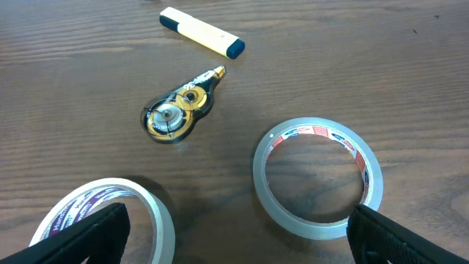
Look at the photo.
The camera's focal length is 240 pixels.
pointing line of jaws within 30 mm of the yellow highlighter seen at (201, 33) nope
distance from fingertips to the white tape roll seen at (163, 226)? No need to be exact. 8 cm
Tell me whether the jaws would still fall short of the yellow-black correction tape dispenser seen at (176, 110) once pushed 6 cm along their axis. yep
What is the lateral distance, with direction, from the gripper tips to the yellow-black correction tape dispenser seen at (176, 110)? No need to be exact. 5 cm left
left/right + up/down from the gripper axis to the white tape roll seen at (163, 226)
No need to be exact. 5 cm left and 5 cm down
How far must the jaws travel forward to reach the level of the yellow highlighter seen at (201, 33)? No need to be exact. 22 cm
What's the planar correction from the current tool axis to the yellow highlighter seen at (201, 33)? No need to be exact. 4 cm left and 5 cm up
